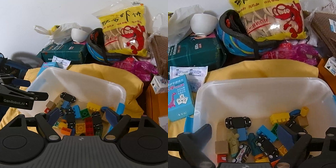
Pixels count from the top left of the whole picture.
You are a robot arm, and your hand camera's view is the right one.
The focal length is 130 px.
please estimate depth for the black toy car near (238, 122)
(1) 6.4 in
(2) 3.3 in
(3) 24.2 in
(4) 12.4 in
4
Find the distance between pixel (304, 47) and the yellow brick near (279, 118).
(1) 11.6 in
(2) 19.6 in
1
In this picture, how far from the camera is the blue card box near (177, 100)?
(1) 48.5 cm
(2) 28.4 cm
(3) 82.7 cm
2
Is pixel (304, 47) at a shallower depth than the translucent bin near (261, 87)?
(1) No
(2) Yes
1
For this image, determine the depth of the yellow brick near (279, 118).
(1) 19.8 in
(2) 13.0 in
2
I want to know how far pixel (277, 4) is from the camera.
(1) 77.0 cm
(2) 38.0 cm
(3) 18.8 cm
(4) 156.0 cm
2
